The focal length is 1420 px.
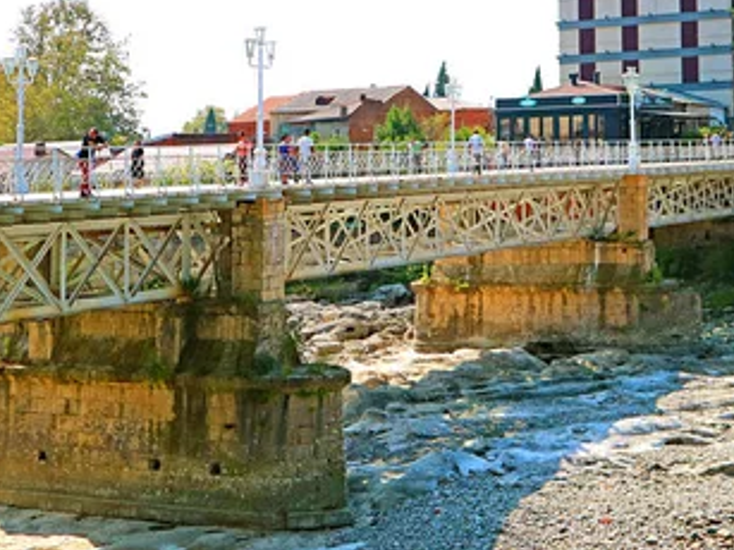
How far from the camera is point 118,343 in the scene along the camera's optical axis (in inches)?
968

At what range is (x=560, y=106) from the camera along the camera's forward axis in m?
57.8

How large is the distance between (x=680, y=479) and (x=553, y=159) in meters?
17.9

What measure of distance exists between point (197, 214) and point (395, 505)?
19.9 feet

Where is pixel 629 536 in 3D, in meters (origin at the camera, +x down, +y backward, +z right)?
(3.68, -19.94, 3.70)

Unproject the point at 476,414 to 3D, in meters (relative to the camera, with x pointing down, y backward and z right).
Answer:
(3.04, -30.98, 2.40)

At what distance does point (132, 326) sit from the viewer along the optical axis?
24.4m

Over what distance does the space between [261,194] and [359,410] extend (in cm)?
821

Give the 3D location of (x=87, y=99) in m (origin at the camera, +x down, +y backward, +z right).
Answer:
(-7.94, -64.41, -12.59)

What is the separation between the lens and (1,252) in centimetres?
2388

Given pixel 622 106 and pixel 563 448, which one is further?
pixel 622 106

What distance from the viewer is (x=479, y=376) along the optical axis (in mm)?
35798

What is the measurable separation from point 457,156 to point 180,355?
13.3 metres

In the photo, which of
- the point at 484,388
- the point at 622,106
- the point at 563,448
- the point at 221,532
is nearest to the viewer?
the point at 221,532

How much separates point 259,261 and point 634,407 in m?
10.6

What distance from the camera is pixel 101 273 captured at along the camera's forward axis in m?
22.5

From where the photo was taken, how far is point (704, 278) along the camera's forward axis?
178 ft

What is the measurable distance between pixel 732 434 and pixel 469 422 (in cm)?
559

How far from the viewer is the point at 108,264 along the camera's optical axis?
24.1 meters

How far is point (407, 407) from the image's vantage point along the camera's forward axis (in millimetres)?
32271

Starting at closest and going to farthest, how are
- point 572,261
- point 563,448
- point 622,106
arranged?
point 563,448, point 572,261, point 622,106

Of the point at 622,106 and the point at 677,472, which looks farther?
the point at 622,106

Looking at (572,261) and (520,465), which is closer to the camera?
(520,465)
